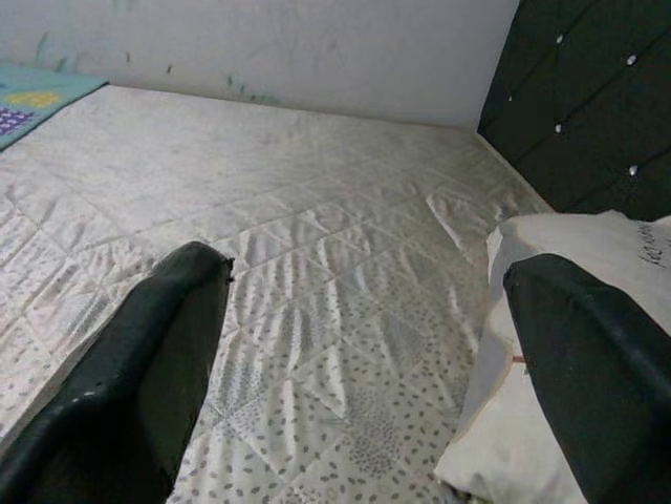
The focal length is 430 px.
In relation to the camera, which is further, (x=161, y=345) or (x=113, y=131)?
(x=113, y=131)

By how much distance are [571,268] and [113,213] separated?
80.1 centimetres

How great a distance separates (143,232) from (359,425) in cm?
48.0

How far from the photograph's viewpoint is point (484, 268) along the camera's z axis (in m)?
0.80

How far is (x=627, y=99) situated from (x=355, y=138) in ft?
2.11

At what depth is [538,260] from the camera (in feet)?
0.32

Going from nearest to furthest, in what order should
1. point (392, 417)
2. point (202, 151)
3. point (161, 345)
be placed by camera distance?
point (161, 345) → point (392, 417) → point (202, 151)

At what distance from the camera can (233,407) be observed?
0.48 meters

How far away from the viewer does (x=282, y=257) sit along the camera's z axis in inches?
28.44

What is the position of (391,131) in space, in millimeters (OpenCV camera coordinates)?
(178, -361, 1314)

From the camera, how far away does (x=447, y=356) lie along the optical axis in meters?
0.60

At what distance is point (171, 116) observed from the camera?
1159 millimetres

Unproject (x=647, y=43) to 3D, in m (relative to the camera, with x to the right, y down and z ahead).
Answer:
(0.595, -0.390, 0.812)

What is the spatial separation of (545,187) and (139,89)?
1177 millimetres

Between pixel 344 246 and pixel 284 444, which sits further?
pixel 344 246

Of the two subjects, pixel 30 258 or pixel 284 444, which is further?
pixel 30 258

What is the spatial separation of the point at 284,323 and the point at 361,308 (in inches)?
4.85

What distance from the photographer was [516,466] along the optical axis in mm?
388

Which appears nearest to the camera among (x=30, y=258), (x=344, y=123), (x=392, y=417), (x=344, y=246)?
(x=392, y=417)

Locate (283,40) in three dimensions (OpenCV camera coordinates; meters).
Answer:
(-0.150, -0.625, 1.277)

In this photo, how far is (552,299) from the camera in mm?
84

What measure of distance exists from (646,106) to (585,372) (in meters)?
0.95

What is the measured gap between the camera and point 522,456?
39.0cm
